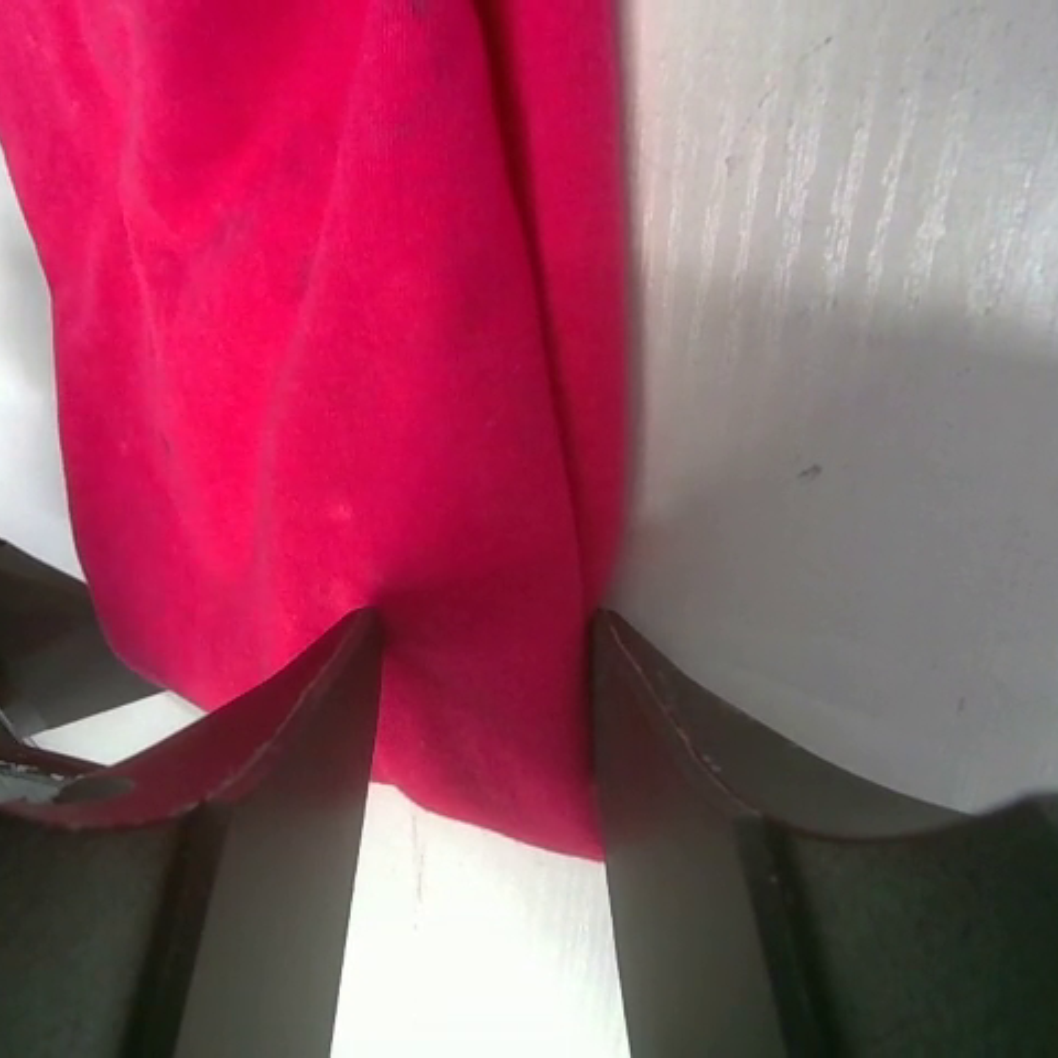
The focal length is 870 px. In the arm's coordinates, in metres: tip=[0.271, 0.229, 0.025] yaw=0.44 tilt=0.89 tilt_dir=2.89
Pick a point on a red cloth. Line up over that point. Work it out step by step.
Red cloth: at (329, 221)
Going straight down, the gripper lands at: (476, 624)
Error right in the picture: about -0.031 m
Error up in the picture: about 0.065 m
Picture right, in the arm's axes = (cos(yaw), sin(yaw)) = (cos(0.44), sin(0.44)) = (0.905, 0.426)
Picture up, in the arm's axes = (-sin(yaw), cos(yaw)) = (-0.426, 0.905)
Move = error right * picture right + error up * picture up = -0.031 * (0.905, 0.426) + 0.065 * (-0.426, 0.905) = (-0.056, 0.046) m
Goal = tip + move = (0.271, 0.229) + (-0.056, 0.046) = (0.215, 0.275) m
Distance to move = sqrt((-0.056)^2 + 0.046^2) = 0.072 m
Lined up to begin with (within 0.02 m)? 0.072 >= 0.02, so no
